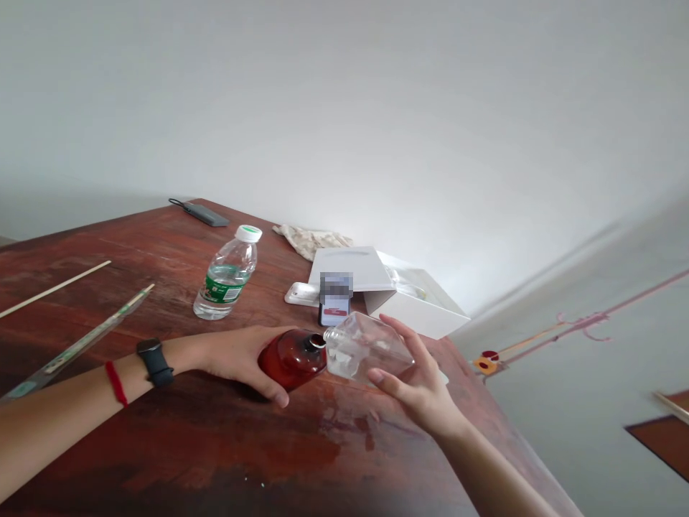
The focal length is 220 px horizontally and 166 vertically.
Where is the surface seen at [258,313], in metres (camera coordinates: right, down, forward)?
(-0.168, 0.142, 0.418)

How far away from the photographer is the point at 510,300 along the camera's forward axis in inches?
49.54

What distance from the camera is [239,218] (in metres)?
0.779

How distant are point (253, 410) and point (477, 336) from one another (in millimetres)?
1420

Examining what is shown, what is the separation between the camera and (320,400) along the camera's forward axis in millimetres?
324

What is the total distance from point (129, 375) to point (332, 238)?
2.695 ft

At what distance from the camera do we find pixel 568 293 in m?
1.181

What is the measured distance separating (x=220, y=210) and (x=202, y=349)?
0.711 m

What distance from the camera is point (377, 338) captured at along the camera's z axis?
0.269 metres

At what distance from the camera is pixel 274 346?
0.255 m

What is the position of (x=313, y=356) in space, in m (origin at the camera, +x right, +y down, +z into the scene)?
(-0.038, 0.155, 0.263)

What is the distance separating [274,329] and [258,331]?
0.021 m

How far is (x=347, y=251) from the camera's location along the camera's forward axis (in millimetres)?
746

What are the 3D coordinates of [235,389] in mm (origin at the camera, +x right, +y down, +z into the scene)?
(-141, 226, 272)

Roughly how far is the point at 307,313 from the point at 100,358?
333 millimetres

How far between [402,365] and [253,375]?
161 mm

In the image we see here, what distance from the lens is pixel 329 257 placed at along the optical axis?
2.288 ft

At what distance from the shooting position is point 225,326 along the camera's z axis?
353 millimetres
